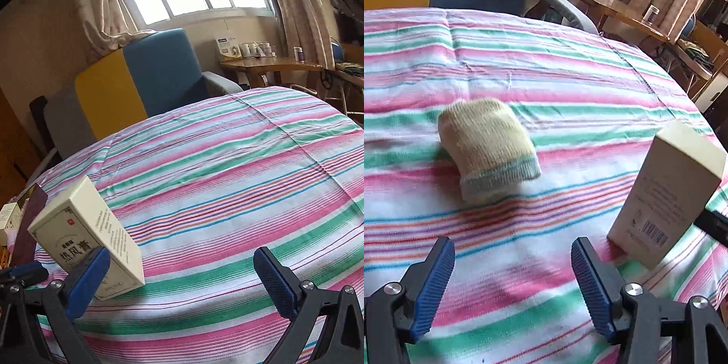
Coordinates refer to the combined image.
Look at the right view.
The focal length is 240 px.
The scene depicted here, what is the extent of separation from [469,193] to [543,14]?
4.140 ft

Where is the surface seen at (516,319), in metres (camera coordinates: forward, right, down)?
(0.127, -0.015, 0.082)

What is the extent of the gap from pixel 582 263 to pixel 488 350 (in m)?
0.076

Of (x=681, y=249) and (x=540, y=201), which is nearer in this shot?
(x=540, y=201)

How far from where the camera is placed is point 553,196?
0.189 m

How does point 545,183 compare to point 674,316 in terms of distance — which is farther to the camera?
point 545,183

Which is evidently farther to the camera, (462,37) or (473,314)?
(462,37)

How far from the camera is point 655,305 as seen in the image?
71mm

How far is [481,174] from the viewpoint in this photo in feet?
0.487

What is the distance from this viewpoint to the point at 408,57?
215 millimetres

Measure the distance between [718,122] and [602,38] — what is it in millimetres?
2126

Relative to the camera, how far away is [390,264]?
11.4cm

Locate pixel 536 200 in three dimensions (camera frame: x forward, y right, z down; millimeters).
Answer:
(180, -7, 14)

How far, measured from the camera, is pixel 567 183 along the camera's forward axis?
20.3 cm

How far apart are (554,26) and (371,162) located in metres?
0.422

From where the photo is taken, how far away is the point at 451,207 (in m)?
0.151

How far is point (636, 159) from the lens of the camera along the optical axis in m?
0.264
